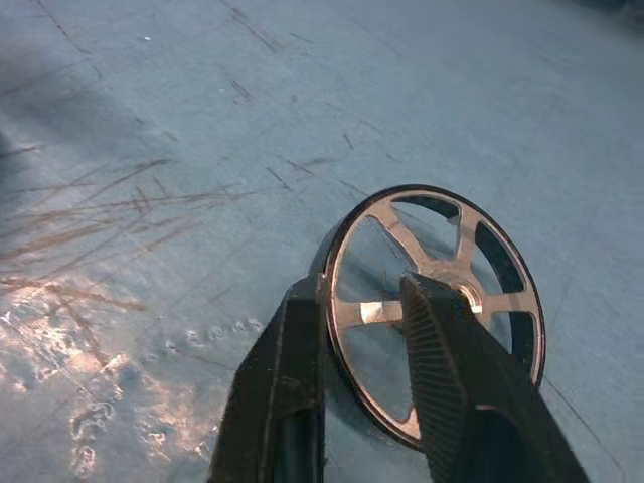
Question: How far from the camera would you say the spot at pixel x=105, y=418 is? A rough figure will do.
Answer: Estimated at 0.11 m.

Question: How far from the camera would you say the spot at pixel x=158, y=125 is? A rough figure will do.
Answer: Estimated at 0.17 m.

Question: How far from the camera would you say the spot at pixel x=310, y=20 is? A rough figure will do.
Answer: Estimated at 0.25 m.

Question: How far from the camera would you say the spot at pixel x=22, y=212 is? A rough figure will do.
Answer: Estimated at 0.14 m.

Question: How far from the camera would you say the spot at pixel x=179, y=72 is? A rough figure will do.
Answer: Estimated at 0.20 m.

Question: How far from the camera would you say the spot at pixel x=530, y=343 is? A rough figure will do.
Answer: Estimated at 0.14 m.

